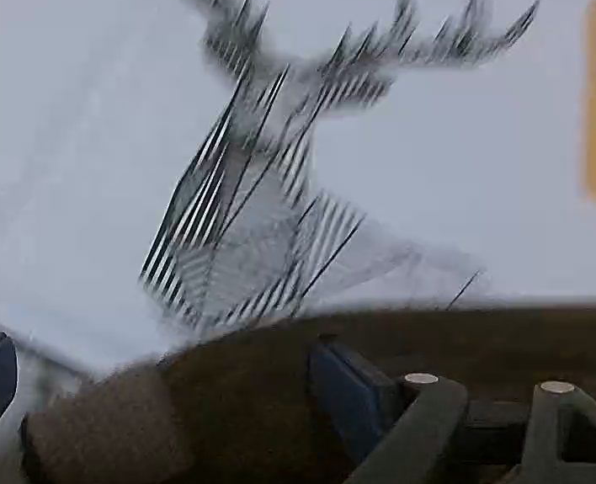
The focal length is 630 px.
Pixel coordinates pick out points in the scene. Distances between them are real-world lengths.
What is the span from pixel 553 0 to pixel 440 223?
0.136m

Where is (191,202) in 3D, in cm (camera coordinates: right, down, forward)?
(-3.8, -1.4, 22.0)

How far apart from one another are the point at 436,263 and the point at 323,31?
107 millimetres

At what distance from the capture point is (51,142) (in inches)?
8.95

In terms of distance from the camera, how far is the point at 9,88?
0.237 meters

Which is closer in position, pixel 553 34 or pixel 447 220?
pixel 447 220

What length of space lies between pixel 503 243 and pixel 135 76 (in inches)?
6.19

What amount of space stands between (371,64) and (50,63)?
0.135 m

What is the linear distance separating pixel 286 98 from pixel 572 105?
122 millimetres

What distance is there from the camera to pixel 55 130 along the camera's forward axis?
9.05 inches

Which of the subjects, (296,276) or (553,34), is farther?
(553,34)

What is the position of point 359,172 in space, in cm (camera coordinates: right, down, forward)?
(2.3, -2.5, 22.8)

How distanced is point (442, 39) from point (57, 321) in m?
0.190

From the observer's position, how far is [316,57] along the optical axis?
24.6cm

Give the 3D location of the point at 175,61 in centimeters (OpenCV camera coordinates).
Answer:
(-4.9, -7.3, 24.4)

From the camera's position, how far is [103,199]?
8.62 inches

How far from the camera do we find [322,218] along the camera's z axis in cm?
22.0

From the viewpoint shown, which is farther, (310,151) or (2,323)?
(310,151)

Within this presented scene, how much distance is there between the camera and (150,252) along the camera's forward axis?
212 millimetres

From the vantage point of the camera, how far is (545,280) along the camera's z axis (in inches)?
8.45

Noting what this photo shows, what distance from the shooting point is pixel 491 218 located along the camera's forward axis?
0.223 metres
